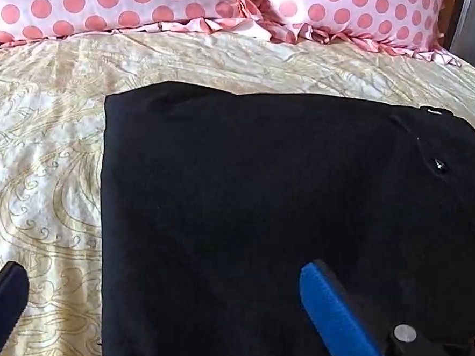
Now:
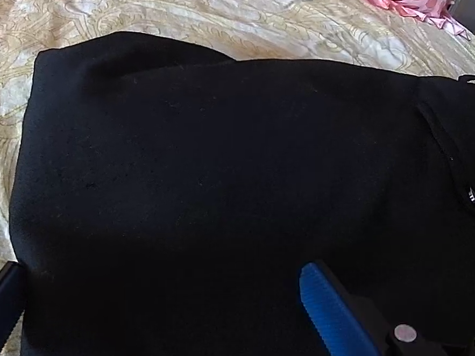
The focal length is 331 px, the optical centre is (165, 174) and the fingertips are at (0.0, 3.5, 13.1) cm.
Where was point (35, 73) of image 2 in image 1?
[107, 108]
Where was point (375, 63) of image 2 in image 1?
[360, 95]
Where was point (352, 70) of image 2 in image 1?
[337, 100]
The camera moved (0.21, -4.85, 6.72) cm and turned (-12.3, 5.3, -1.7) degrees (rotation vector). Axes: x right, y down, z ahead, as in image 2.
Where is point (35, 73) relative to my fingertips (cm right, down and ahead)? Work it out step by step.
Same point in image 1: (107, 108)
Lens distortion: too large to triangulate
Estimated depth ≈ 14.1 cm
Right of the camera ≈ -6.1 cm
Down from the camera ≈ -4.7 cm
Offset = (right, down, depth) − fingertips = (-6.1, -4.7, 14.1) − (0.0, 3.5, 13.1) = (-6.1, -8.2, 1.0) cm
Would closing now pinch that exact spot? no
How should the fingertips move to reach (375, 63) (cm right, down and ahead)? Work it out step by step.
Same point in image 1: (360, 95)
Lens distortion: too large to triangulate
Estimated depth ≈ 24.1 cm
Right of the camera ≈ 18.8 cm
Down from the camera ≈ -9.9 cm
Offset = (right, down, depth) − fingertips = (18.8, -9.9, 24.1) − (0.0, 3.5, 13.1) = (18.8, -13.4, 11.0) cm
Would closing now pinch that exact spot? no
